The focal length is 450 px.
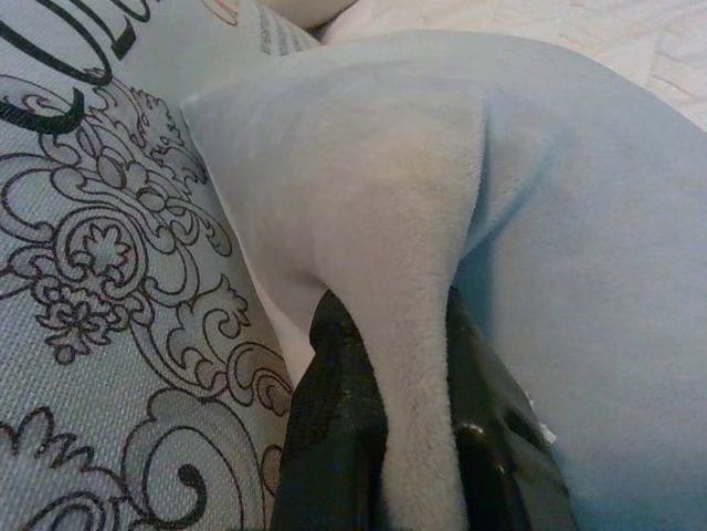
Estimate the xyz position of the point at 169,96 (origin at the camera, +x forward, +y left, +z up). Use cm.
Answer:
(22.6, 9.6, 8.5)

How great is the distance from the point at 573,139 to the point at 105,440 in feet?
0.416

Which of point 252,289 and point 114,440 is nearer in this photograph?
point 114,440

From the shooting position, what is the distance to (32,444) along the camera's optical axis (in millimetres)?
85

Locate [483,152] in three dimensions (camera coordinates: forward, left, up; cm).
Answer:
(9.6, -2.6, 2.4)

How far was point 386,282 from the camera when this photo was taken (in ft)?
0.227

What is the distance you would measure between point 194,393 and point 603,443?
0.302ft

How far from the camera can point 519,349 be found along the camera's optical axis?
9.0cm

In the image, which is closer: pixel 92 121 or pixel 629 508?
pixel 629 508

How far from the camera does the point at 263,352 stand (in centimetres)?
14.2

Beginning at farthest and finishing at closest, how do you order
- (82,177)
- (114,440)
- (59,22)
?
1. (59,22)
2. (82,177)
3. (114,440)

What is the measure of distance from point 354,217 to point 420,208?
1.2 centimetres

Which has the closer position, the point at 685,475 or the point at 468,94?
the point at 685,475

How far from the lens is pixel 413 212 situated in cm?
7.3

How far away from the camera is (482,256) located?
0.096m

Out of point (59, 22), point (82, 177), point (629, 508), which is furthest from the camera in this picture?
point (59, 22)

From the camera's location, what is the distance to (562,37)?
451mm

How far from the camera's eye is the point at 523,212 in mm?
99

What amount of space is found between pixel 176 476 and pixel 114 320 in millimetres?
41

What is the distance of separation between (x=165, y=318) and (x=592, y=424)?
105 mm

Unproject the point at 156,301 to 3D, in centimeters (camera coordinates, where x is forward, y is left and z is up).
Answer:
(12.4, 5.6, -1.0)

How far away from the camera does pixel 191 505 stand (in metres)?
0.097
